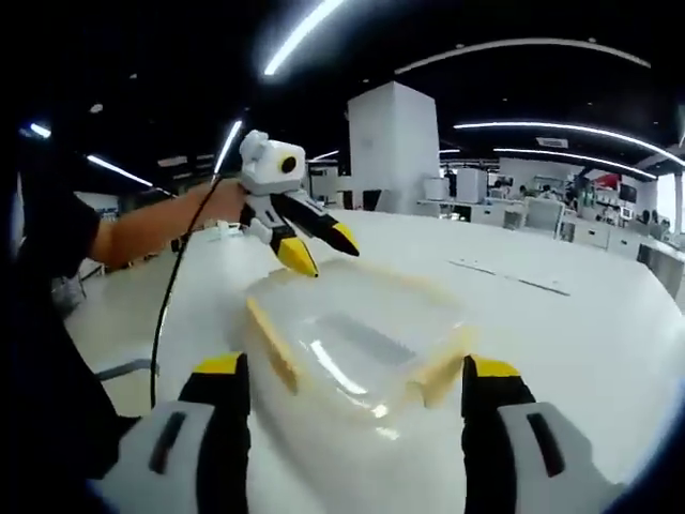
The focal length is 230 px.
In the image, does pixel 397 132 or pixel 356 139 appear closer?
pixel 397 132

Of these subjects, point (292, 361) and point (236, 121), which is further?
point (236, 121)

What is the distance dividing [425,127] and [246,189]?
3571mm

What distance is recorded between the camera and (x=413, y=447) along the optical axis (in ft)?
0.382

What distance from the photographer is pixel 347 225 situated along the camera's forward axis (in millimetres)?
1064

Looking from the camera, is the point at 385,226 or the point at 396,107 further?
the point at 396,107

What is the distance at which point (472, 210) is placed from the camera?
7.107ft

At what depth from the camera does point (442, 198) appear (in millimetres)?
2601

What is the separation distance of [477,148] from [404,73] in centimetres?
327.3

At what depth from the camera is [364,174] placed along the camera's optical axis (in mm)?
3327

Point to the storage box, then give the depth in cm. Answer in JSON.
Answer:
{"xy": [352, 343], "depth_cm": 24.3}

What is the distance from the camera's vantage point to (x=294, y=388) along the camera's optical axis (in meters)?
0.107

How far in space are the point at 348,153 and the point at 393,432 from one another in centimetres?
404.9

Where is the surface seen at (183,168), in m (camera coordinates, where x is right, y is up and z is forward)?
(-4.430, 2.396, 4.249)

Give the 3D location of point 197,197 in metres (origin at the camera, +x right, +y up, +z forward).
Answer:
(-0.218, 0.088, 0.250)

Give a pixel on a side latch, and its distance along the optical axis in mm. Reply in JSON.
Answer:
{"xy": [273, 349], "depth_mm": 133}

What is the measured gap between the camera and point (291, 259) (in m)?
0.221

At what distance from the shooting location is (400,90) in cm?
254.5

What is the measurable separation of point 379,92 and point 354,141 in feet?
3.104
